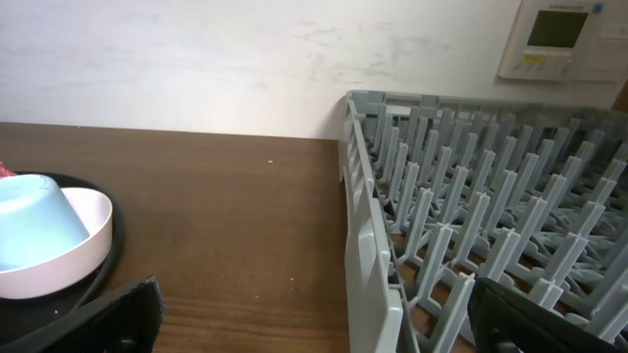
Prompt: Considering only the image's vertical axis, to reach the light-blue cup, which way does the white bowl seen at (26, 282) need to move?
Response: up

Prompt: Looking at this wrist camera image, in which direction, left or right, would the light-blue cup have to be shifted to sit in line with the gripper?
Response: right

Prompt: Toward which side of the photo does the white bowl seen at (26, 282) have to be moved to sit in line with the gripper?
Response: right

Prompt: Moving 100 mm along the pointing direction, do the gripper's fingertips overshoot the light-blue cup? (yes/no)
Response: no

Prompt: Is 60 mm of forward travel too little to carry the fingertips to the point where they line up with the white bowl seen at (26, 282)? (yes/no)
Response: yes

